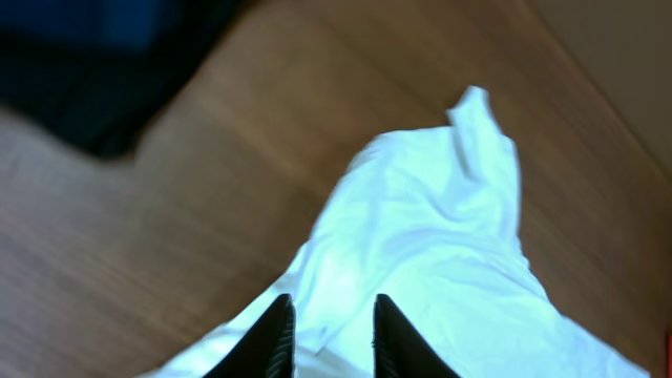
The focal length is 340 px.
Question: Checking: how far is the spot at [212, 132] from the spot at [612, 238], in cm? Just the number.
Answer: 54.3

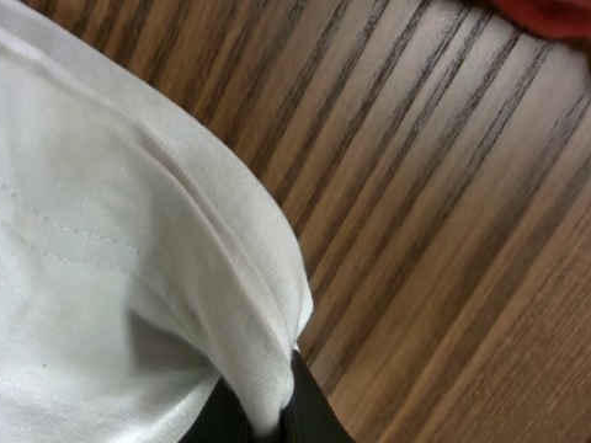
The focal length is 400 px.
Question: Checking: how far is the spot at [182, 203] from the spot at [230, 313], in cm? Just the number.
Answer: 2.5

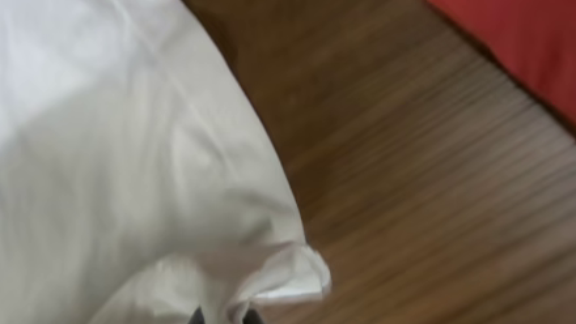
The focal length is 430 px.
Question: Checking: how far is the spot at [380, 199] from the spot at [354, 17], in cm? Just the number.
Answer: 9.1

